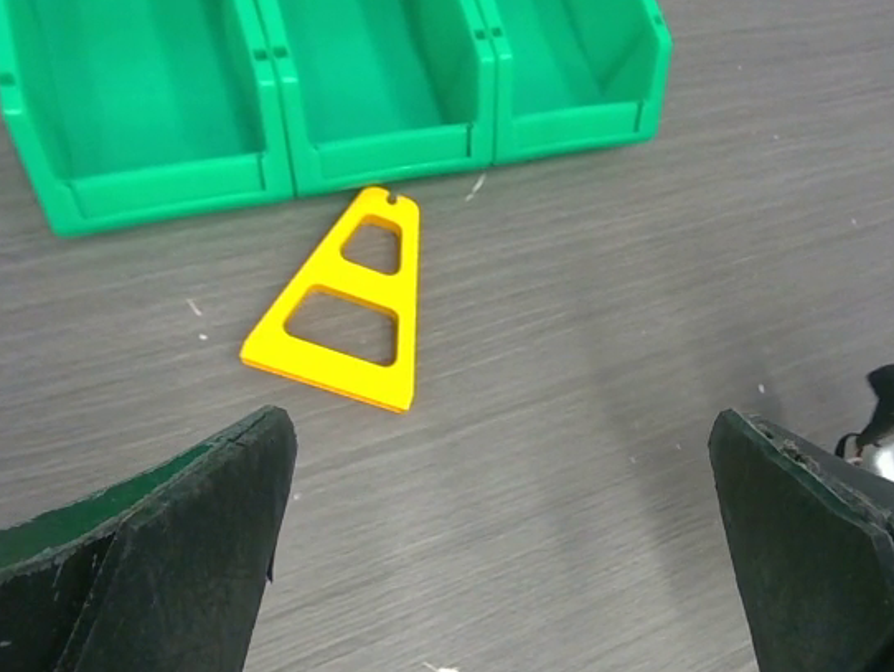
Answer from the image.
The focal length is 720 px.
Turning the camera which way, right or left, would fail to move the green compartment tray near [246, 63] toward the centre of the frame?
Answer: right
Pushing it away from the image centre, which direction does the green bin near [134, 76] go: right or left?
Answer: left
